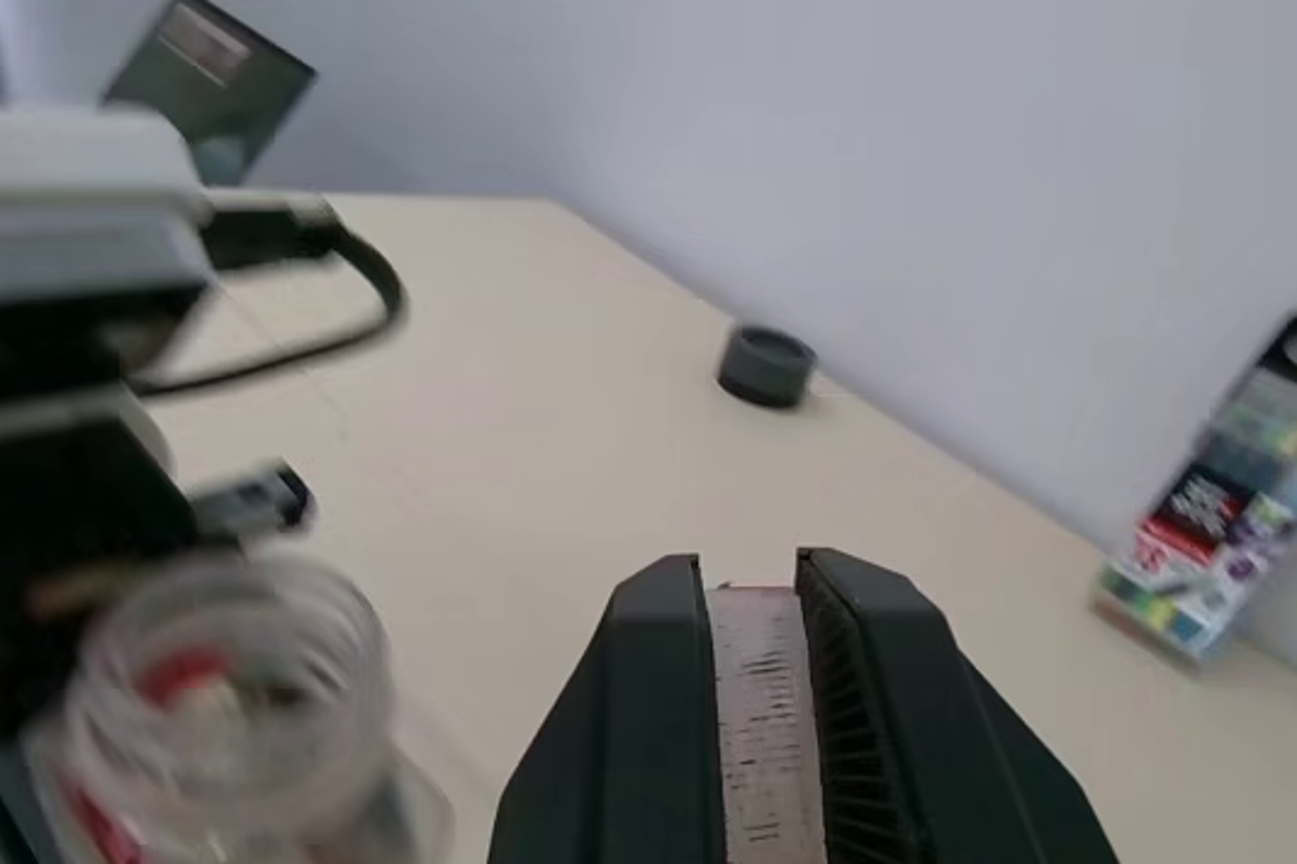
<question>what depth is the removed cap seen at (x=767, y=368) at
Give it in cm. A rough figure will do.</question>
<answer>approx. 66 cm</answer>
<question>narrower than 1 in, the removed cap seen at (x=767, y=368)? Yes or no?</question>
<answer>no</answer>
